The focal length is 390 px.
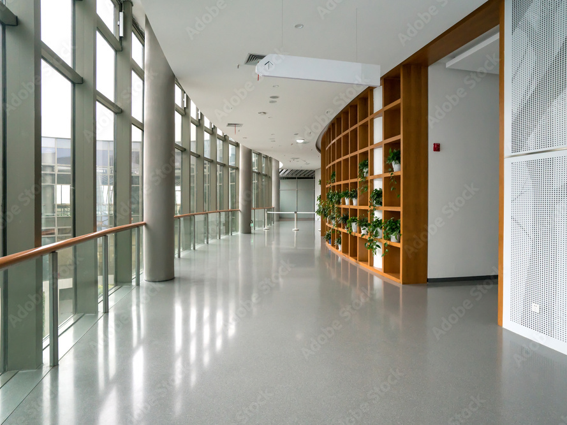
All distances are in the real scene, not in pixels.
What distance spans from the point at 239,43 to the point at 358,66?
1882 millimetres

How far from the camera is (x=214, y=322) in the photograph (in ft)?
13.8

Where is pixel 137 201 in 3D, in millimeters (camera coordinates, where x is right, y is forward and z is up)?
(-2665, 7201, 198)

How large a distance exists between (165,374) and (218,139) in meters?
11.7

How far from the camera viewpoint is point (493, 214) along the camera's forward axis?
20.4ft

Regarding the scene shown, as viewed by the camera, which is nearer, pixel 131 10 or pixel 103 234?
pixel 103 234

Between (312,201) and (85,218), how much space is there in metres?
26.2

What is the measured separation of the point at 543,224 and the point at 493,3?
7.61 ft

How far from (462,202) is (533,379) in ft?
12.0

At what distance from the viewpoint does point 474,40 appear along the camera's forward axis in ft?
16.4

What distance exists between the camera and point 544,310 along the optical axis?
3582mm

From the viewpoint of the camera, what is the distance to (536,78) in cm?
362

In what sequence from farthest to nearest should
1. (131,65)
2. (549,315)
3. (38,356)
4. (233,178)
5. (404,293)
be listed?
1. (233,178)
2. (131,65)
3. (404,293)
4. (549,315)
5. (38,356)

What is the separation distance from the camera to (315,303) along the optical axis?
5.00 meters

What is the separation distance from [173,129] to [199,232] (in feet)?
16.2

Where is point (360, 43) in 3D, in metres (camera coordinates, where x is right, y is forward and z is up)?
(0.98, 4.96, 2.15)

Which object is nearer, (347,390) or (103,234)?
(347,390)

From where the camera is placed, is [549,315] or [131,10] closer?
[549,315]

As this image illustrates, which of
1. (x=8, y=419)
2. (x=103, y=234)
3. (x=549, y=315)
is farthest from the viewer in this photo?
(x=103, y=234)

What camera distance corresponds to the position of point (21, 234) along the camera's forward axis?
3.13m

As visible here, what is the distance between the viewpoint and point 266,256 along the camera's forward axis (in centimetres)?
930

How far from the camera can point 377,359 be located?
10.6ft

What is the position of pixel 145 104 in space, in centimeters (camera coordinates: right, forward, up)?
(-216, 617, 169)
